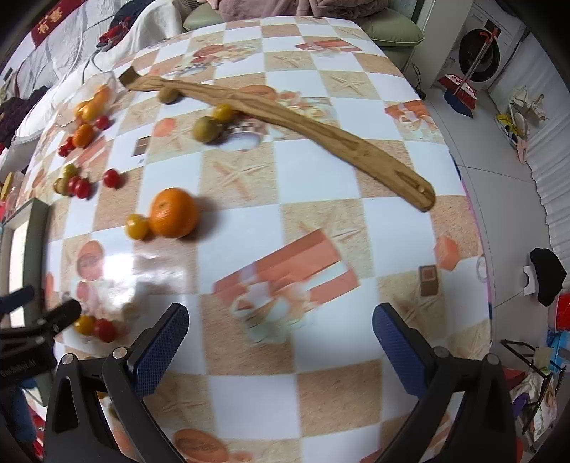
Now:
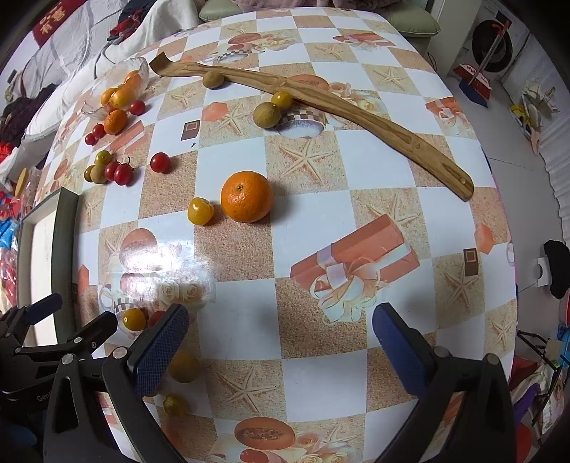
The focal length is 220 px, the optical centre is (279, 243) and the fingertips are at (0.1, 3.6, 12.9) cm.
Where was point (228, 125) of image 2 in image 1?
[173, 140]
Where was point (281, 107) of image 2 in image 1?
[222, 120]
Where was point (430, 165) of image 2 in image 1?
[379, 172]
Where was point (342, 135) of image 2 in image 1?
[281, 146]
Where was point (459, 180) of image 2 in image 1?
[416, 188]
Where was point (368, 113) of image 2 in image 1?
[312, 120]
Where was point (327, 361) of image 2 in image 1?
[253, 381]
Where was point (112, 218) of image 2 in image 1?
[73, 229]
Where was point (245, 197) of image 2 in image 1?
[167, 213]
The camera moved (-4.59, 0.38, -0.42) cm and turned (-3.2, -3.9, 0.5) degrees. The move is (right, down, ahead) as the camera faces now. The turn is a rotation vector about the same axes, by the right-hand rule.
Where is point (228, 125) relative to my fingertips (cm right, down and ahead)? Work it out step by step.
In image 1: (173, 140)
Lens distortion: too large to triangulate
Estimated depth ≈ 19.4 cm
Right of the camera ≈ -5.2 cm
Down from the camera ≈ -11.9 cm
Offset = (right, down, depth) − fingertips = (-5.2, -11.9, 19.4) − (0.1, 3.6, 12.9) = (-5.3, -15.5, 6.5) cm
Between the fingers? no
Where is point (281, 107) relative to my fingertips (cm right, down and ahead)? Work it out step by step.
In image 1: (222, 120)
Lens distortion: too large to triangulate
Estimated depth ≈ 18.0 cm
Right of the camera ≈ 0.1 cm
Down from the camera ≈ -12.9 cm
Offset = (right, down, depth) − fingertips = (0.1, -12.9, 18.0) − (0.1, 3.6, 12.9) = (0.0, -16.5, 5.1) cm
Between the fingers? no
